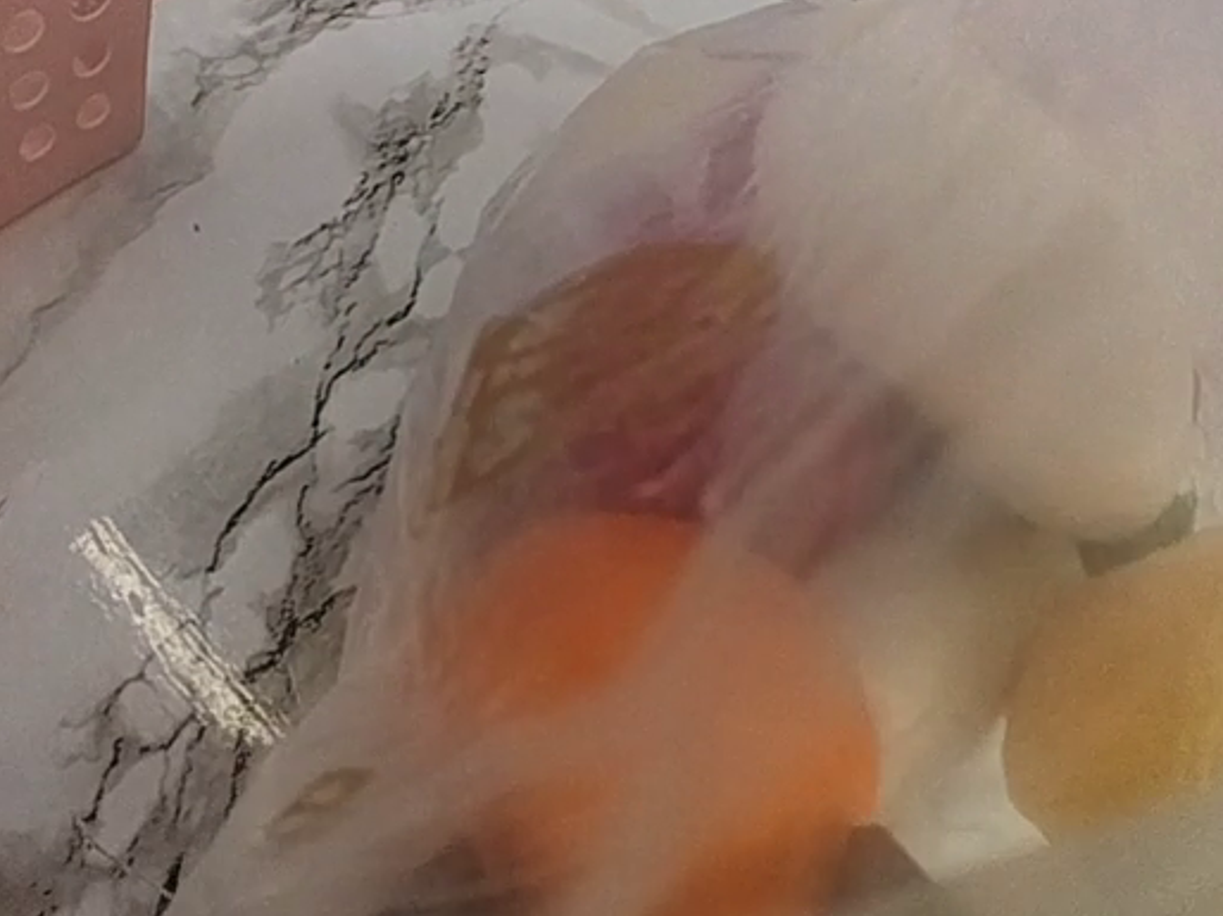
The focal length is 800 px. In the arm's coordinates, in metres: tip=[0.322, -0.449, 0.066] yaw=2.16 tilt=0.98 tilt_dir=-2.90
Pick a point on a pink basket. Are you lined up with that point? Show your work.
Pink basket: pixel (32, 79)
Spot straight below the gripper: (528, 852)
Error right in the image ~ -0.124 m
Error up in the image ~ 0.119 m
Image right, in the arm's axes = (cos(yaw), sin(yaw)) = (cos(2.16), sin(2.16)) = (-0.556, 0.831)
Image up, in the arm's axes = (-sin(yaw), cos(yaw)) = (-0.831, -0.556)
Move = error right * image right + error up * image up = -0.124 * (-0.556, 0.831) + 0.119 * (-0.831, -0.556) = (-0.030, -0.169) m
Goal = tip + move = (0.322, -0.449) + (-0.030, -0.169) = (0.292, -0.618) m
Distance to move = sqrt((-0.030)**2 + (-0.169)**2) = 0.172 m
Lined up (within 0.02 m)? 0.172 >= 0.02, so no
